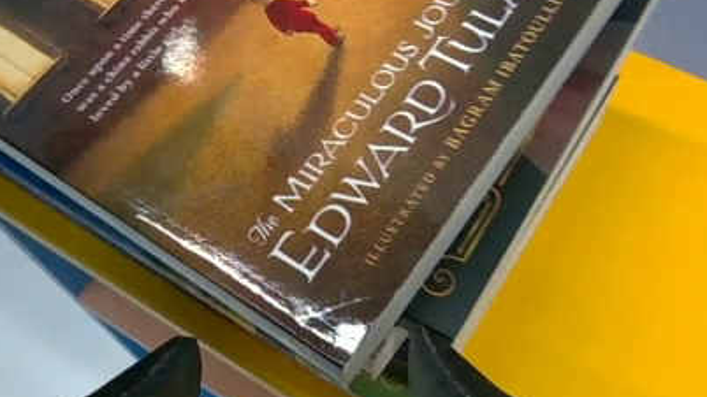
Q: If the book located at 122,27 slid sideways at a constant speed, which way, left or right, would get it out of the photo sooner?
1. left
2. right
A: 1
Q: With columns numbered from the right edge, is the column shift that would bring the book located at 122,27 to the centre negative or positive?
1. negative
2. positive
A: 1
